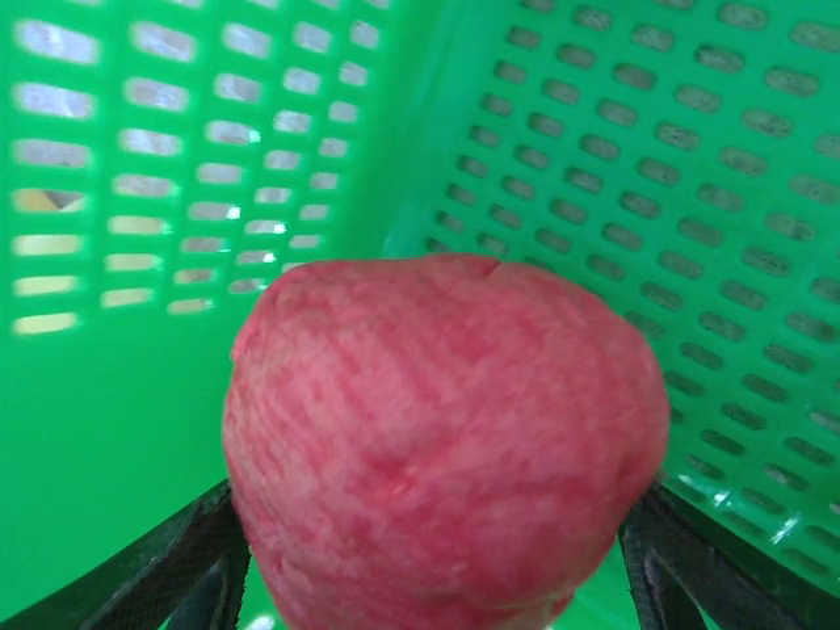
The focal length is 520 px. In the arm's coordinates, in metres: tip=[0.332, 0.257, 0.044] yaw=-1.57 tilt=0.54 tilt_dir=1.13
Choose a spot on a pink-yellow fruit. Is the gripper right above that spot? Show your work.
Pink-yellow fruit: pixel (448, 420)
Spot straight below the gripper: (436, 503)
Offset right in the image ≈ 0.010 m
Offset up in the image ≈ 0.025 m
Image right, in the arm's axes = (cos(yaw), sin(yaw)) = (cos(-1.57), sin(-1.57)) = (0.001, -1.000)
Image up, in the arm's axes = (-sin(yaw), cos(yaw)) = (1.000, 0.001)
Move = offset right · image right + offset up · image up = 0.010 · (0.001, -1.000) + 0.025 · (1.000, 0.001) = (0.025, -0.010) m
Goal = tip + move = (0.332, 0.257) + (0.025, -0.010) = (0.357, 0.247) m
Distance to move = √(0.025² + (-0.010)²) = 0.027 m
Lined up (within 0.02 m)? 0.027 ≥ 0.02, so no
